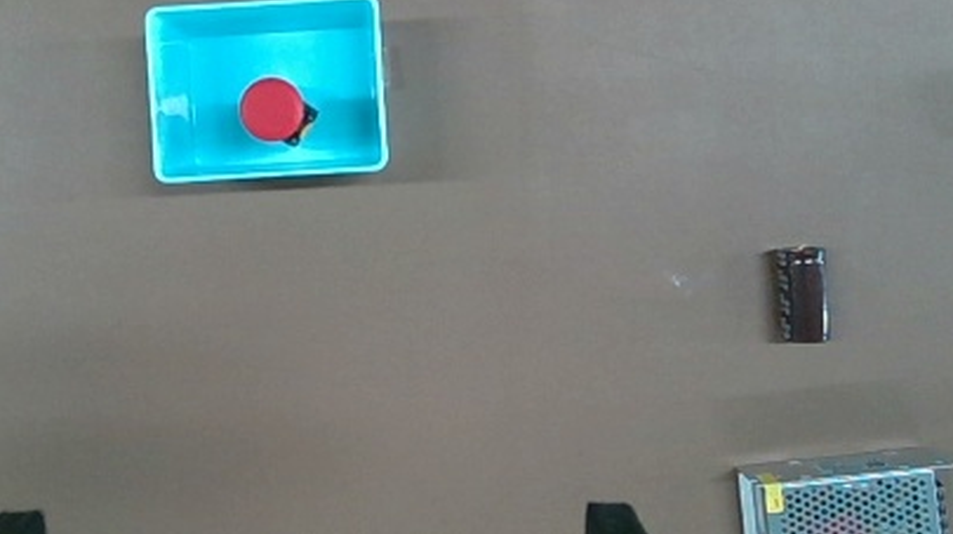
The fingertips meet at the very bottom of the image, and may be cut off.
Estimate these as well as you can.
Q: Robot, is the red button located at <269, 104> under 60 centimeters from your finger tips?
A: yes
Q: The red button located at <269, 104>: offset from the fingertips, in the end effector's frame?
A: 5.6 centimeters to the left, 7.6 centimeters up, 38.7 centimeters forward
